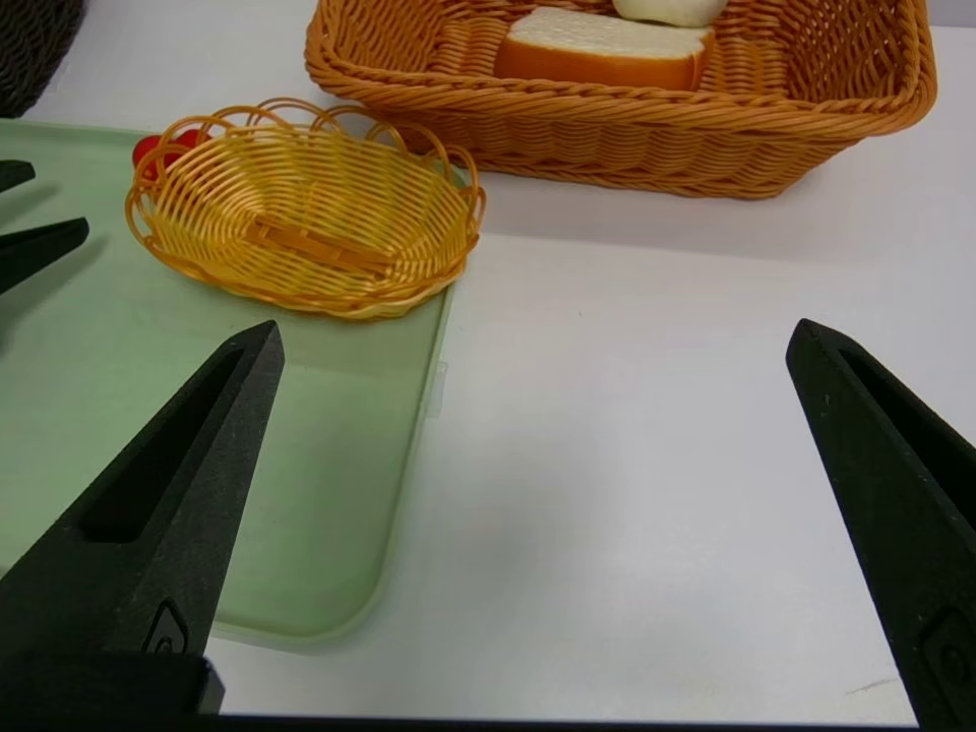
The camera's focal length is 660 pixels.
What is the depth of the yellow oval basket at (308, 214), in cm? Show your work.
Physical size ~ 18.1 cm
Edge pixels: (135, 168), (477, 240)
Size in pixels = sqrt((477 - 135)**2 + (240 - 168)**2) = 349 px
Depth = focal length * physical size / size in pixels = 660 * 18.1 / 349 = 34.2 cm
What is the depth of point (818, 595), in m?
0.276
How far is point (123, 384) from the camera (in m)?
0.342
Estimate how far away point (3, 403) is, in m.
0.341
